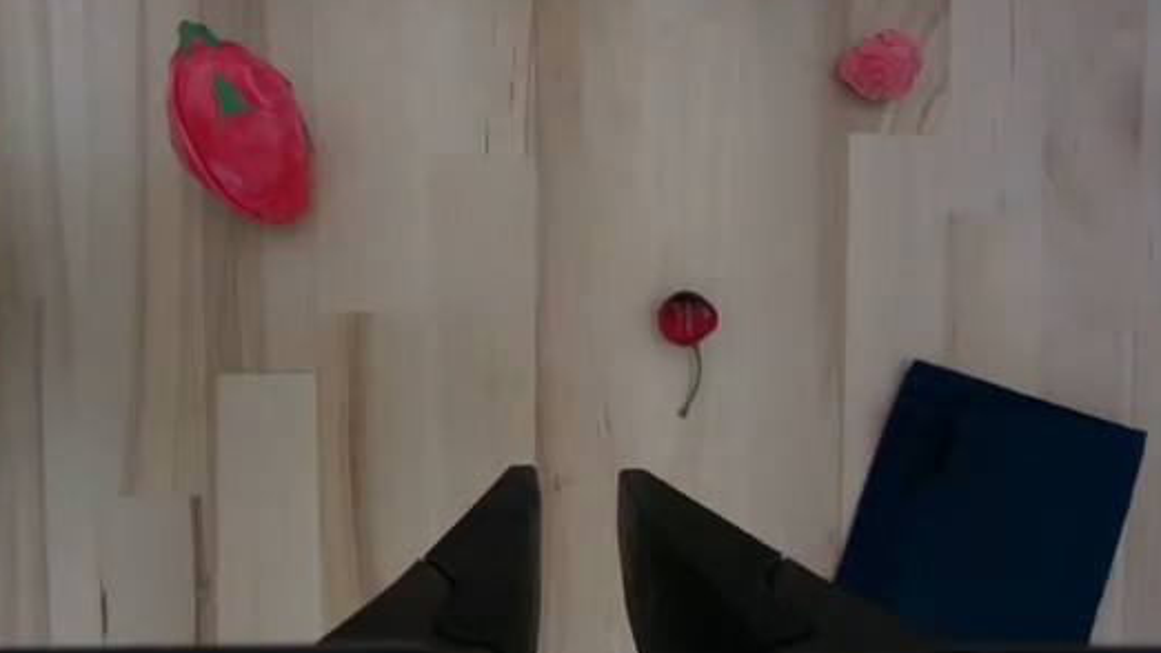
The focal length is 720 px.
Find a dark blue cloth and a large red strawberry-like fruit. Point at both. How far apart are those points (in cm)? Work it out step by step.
Dark blue cloth: at (993, 505), depth ≈ 31.5 cm
Large red strawberry-like fruit: at (234, 116), depth ≈ 25.3 cm
Offset in the image plane ≈ 34.4 cm
Depth offset = 31.5 - 25.3 = 6.2 cm
Distance = sqrt(offset in the image plane^2 + depth offset^2) = sqrt(34.4^2 + 6.2^2) = 35.0 cm
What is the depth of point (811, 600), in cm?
6.6
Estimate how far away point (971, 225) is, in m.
0.323
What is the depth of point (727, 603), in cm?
6.6
